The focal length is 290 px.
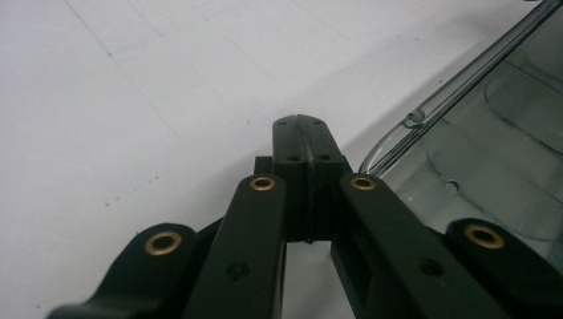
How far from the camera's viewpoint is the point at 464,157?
0.142m

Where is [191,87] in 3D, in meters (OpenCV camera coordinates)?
(-0.047, -0.038, 0.152)

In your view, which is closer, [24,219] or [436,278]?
[436,278]

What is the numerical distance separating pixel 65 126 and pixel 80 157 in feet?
0.066

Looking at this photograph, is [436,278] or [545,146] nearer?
[436,278]

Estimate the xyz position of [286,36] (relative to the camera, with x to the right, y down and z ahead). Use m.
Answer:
(0.003, -0.078, 0.182)

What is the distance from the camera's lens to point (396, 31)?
7.69 inches

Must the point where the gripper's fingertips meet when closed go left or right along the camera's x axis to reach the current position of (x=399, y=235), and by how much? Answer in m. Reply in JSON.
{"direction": "right", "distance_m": 0.020}

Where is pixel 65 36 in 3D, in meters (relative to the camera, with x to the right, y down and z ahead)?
(-0.124, -0.071, 0.164)

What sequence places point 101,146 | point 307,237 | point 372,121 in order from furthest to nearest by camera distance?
point 372,121, point 101,146, point 307,237

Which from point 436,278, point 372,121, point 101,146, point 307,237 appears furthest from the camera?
point 372,121

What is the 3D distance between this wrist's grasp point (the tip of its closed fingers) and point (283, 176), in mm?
22

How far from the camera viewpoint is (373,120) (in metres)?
0.151

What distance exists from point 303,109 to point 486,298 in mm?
117

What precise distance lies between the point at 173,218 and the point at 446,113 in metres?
0.149

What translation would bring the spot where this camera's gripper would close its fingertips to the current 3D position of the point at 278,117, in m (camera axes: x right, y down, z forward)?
(-0.007, -0.017, 0.038)

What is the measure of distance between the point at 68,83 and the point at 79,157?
0.159ft

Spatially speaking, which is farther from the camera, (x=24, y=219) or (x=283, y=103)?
(x=283, y=103)

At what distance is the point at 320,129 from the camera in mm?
109

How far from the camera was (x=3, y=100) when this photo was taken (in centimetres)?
13.6

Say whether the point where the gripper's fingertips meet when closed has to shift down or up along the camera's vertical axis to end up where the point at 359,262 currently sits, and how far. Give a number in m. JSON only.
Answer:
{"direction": "down", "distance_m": 0.032}

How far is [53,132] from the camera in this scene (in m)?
0.130

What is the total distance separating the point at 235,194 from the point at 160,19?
0.514 feet

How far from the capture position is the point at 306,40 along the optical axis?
0.595ft

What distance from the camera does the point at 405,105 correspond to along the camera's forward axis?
15.8 cm

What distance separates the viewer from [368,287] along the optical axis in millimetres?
70

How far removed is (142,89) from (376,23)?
0.157m
